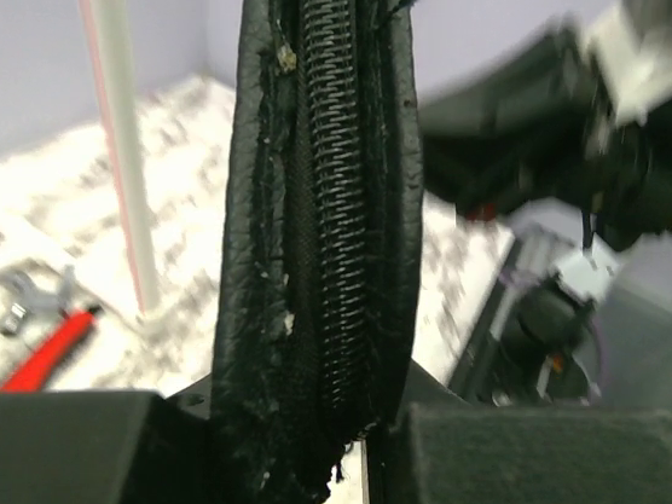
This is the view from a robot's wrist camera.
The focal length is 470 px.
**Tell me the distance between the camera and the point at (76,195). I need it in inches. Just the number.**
27.4

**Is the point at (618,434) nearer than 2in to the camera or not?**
Yep

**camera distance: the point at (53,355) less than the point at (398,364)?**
Nope

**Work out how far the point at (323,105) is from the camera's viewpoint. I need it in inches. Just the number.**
2.7

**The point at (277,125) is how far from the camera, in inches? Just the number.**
2.6

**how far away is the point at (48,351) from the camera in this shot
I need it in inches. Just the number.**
19.8

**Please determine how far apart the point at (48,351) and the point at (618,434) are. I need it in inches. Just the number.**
22.7

